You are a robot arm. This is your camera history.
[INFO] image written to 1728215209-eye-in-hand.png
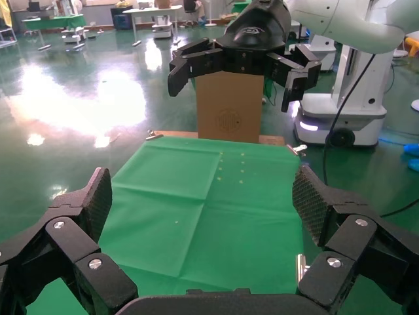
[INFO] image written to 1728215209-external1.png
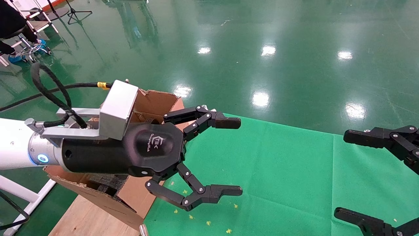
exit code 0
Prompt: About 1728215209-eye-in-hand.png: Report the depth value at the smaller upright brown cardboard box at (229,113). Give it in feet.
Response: Close to 5.9 ft.

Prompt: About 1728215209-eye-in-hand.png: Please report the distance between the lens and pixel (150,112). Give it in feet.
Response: 9.7 ft or so.

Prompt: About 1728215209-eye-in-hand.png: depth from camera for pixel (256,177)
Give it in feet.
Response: Maybe 3.1 ft.

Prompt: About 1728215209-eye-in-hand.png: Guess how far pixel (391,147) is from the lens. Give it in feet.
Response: Close to 7.7 ft.

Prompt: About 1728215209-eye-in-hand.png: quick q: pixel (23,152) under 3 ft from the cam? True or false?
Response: False.

